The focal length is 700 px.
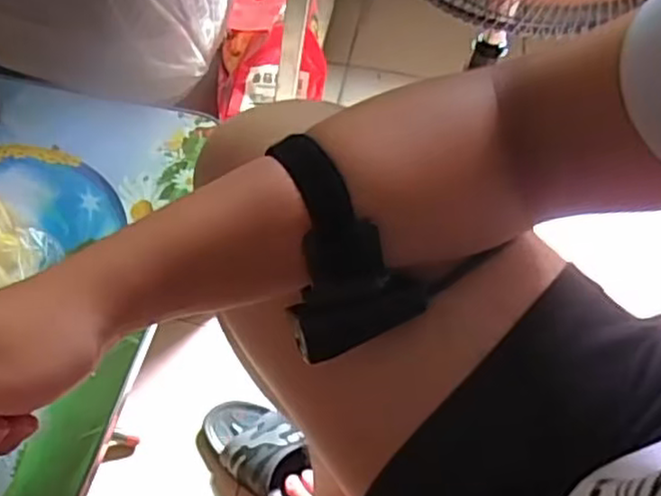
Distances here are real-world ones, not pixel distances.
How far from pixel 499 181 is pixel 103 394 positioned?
0.807 ft

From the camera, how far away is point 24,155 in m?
0.522

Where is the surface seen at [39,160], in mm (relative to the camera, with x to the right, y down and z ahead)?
(-233, -71, 521)

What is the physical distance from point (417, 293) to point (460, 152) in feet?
0.270

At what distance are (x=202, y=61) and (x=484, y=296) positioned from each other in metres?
0.685

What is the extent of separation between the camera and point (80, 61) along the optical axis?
890 millimetres

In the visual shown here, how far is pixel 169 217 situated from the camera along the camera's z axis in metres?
0.321

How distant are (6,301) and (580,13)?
55.7 centimetres

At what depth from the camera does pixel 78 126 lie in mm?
586

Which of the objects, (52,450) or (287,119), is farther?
(287,119)

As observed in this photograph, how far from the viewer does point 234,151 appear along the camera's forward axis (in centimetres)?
45.4

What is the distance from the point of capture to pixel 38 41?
34.62 inches

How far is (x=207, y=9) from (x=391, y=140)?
2.217 feet

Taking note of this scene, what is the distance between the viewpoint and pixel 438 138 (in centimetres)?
35.4

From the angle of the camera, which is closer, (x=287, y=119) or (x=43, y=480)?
(x=43, y=480)

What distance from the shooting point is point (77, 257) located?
1.003ft

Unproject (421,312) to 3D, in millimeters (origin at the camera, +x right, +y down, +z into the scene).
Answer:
(45, 35, 400)

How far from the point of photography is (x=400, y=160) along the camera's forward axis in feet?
1.146

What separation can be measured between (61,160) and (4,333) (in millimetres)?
285

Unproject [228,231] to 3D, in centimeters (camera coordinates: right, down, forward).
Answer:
(-4.9, -0.8, 32.3)
